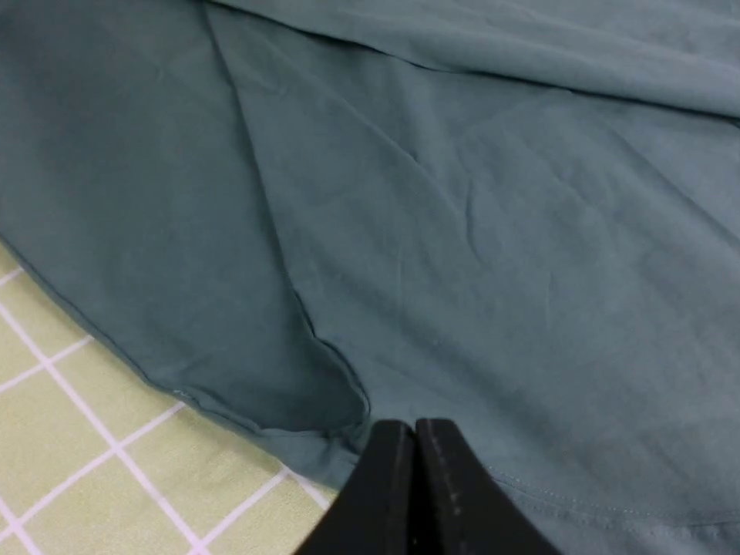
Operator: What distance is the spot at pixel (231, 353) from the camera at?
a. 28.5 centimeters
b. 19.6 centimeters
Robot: a
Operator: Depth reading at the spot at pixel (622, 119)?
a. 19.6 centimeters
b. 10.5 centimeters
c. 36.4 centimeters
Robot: c
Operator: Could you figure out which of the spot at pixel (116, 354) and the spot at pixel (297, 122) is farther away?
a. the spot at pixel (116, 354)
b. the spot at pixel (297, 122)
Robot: b
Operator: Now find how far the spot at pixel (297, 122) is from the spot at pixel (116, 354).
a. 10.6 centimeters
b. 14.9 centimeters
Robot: b
